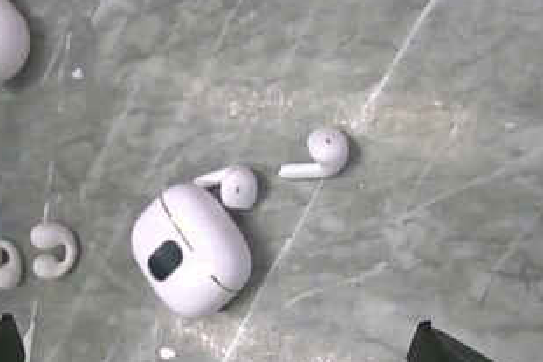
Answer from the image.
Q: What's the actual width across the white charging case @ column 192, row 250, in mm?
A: Around 44 mm
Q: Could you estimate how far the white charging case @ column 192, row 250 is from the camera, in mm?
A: Around 279 mm
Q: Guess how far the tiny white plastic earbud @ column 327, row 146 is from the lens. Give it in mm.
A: Around 263 mm
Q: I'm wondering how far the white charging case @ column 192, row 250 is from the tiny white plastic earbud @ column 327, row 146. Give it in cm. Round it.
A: Around 7 cm
